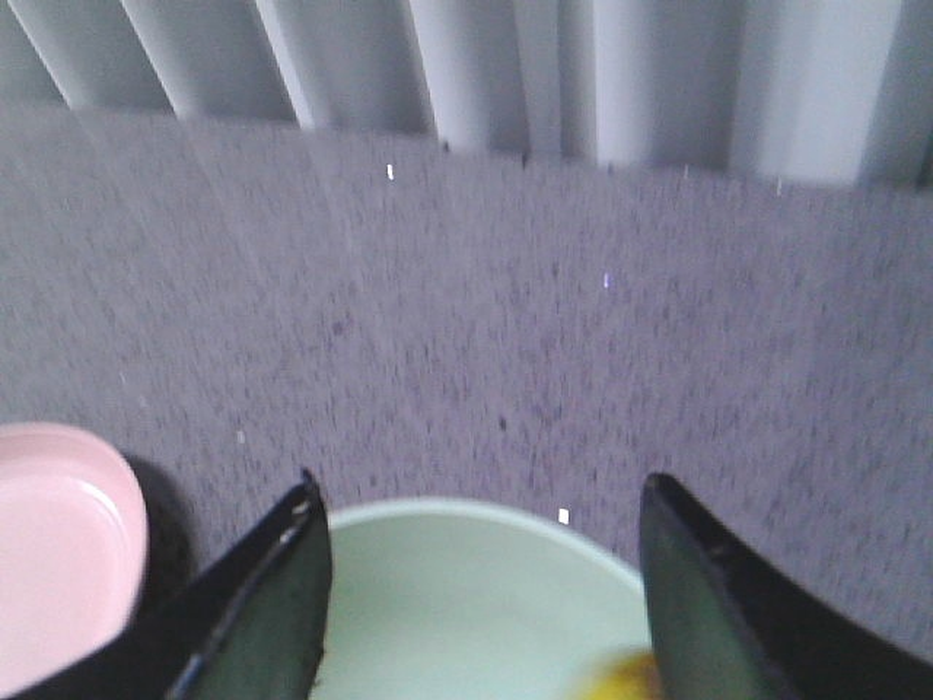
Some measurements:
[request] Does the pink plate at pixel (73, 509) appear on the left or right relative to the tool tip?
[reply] left
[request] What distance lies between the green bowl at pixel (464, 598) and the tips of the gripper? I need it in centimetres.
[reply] 12.8 cm
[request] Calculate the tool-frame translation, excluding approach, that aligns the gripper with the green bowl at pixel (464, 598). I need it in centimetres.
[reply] 0.2 cm left; 9.1 cm down
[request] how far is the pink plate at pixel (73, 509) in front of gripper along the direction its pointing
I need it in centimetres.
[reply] 20.5 cm
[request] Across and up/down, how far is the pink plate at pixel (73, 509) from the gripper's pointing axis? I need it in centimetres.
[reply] 19.4 cm left; 13.4 cm down
